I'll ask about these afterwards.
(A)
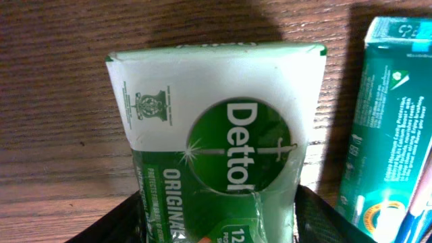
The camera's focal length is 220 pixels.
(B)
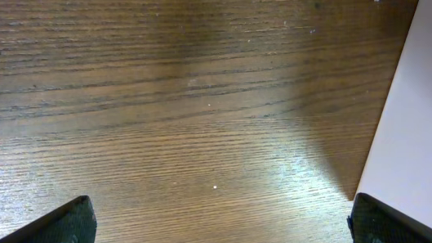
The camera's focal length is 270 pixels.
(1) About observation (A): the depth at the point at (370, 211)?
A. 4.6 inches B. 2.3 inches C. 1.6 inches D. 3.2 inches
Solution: D
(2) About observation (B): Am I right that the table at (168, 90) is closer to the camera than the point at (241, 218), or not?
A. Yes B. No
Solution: A
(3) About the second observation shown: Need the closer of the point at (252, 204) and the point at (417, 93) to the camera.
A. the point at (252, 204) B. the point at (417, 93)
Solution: B
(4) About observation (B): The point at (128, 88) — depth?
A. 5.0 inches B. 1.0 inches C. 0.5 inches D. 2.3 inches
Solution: A
